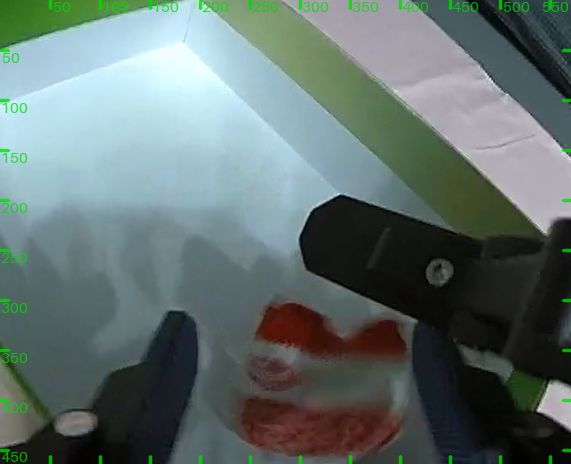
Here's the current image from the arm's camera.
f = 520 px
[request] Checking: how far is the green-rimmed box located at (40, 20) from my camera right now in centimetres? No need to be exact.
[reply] 21 cm
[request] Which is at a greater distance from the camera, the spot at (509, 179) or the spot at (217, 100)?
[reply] the spot at (509, 179)
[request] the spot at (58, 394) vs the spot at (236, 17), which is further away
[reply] the spot at (236, 17)
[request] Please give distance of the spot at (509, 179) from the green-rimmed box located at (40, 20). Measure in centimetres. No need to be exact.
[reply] 35 cm
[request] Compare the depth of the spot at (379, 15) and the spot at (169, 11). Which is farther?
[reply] the spot at (379, 15)
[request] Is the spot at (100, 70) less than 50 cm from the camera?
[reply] yep
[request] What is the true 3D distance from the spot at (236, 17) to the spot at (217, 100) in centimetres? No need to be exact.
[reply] 5 cm
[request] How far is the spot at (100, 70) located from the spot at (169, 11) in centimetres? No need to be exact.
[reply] 5 cm
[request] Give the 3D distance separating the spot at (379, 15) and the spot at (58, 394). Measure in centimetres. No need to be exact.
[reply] 43 cm
